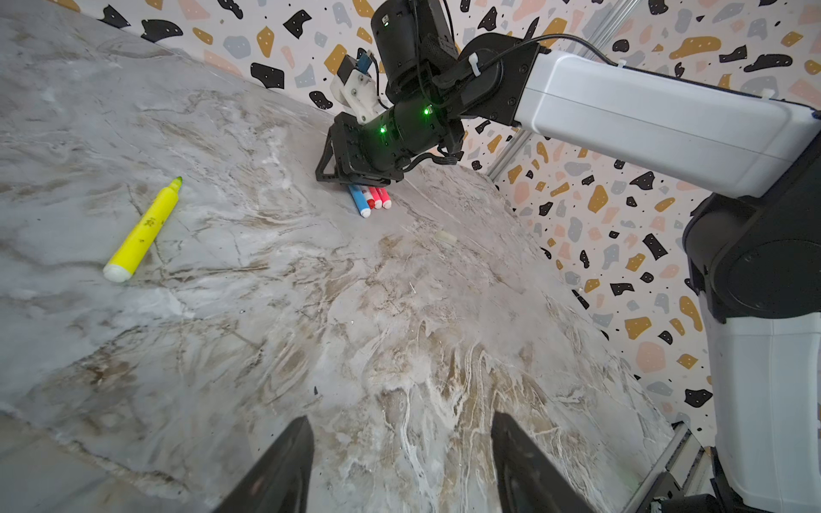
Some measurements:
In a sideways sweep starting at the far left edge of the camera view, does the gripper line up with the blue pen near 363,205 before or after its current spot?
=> before
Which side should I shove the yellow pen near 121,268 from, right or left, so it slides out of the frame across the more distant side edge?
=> left
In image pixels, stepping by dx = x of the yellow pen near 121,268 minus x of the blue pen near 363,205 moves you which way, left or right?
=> left
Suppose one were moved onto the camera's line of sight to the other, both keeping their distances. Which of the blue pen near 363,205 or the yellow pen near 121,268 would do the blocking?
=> the yellow pen
